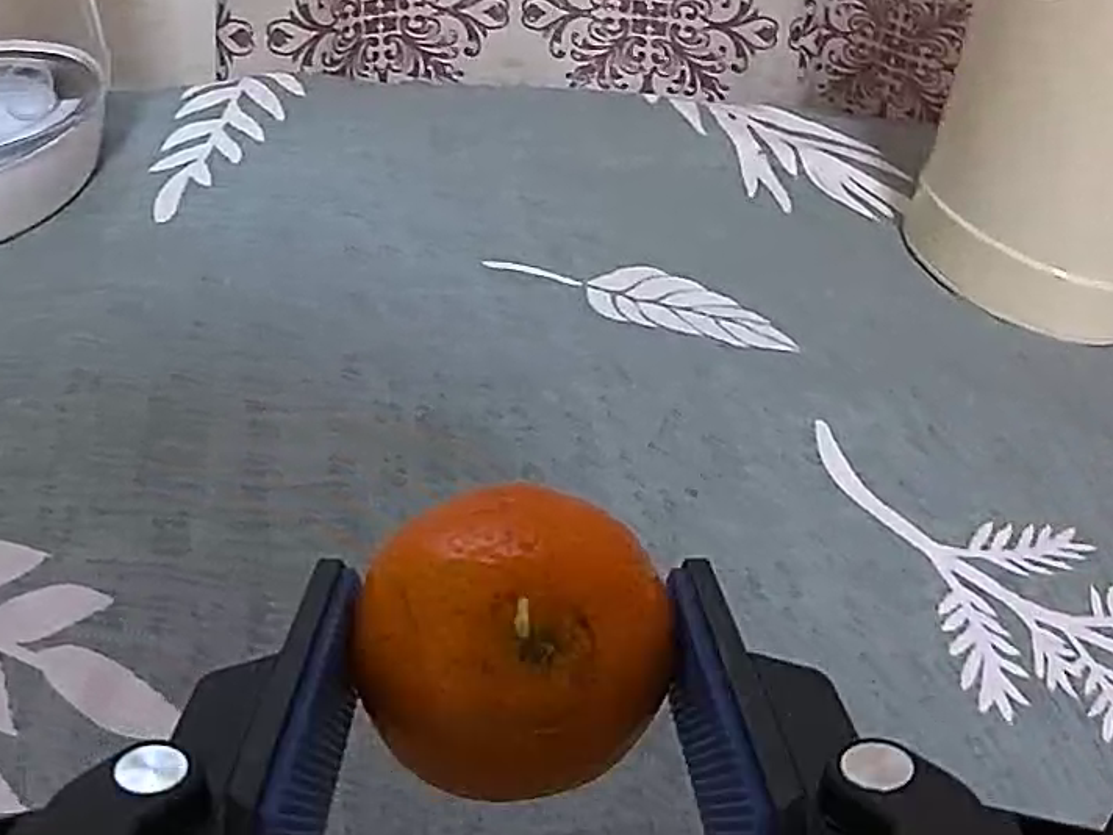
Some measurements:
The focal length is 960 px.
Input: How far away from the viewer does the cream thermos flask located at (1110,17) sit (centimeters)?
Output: Approx. 29.8 centimeters
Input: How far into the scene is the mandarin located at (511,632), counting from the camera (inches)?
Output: Approx. 3.9 inches
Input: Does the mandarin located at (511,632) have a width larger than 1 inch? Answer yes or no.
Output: Yes
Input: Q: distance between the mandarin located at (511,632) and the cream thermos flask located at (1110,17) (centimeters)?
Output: Approx. 34.0 centimeters
